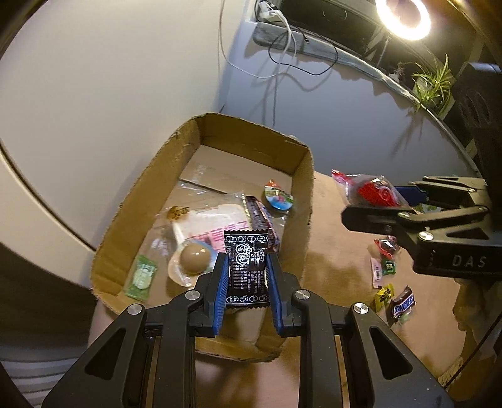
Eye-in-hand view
Q1. Whats the length of the round jelly cup
A rough figure will do.
A1. About 42 millimeters.

Q2. Depth reading at the cardboard box? A rough figure will do.
A2. About 171 millimeters.

Q3. Estimate the distance that separates the tan cloth-covered table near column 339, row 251 and the round jelly cup near column 279, row 201. A rough figure will do.
A3. About 113 millimeters.

Q4. As seen in the photo, which lies farther from the camera: the round jelly cup or the black snack packet?
A4. The round jelly cup.

Q5. Between the green sachet and the tan cloth-covered table, which is at greater depth?
A5. The tan cloth-covered table.

